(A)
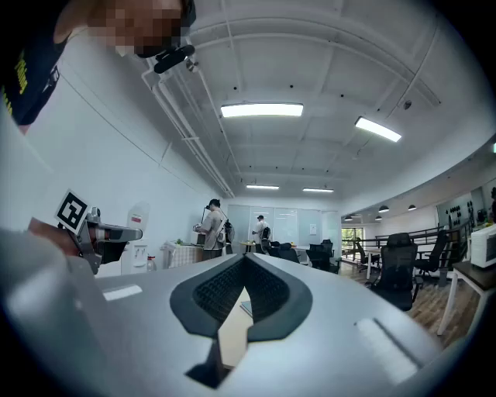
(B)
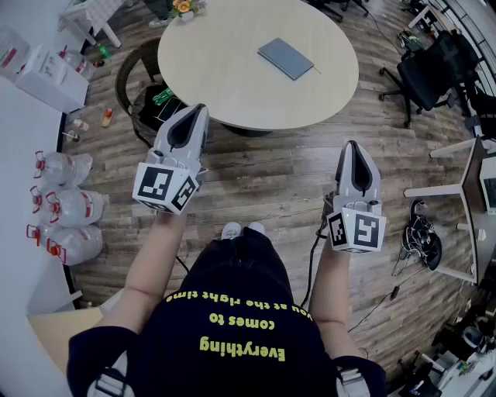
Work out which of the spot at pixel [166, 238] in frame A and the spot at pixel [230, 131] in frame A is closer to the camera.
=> The spot at pixel [166, 238] in frame A.
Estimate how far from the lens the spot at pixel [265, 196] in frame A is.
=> 5.34 meters.
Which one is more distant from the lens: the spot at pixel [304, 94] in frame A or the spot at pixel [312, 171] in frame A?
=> The spot at pixel [312, 171] in frame A.
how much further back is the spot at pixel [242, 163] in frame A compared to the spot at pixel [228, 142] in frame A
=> 2.03 meters.
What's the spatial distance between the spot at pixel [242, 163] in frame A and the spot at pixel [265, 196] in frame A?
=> 1.91 meters.
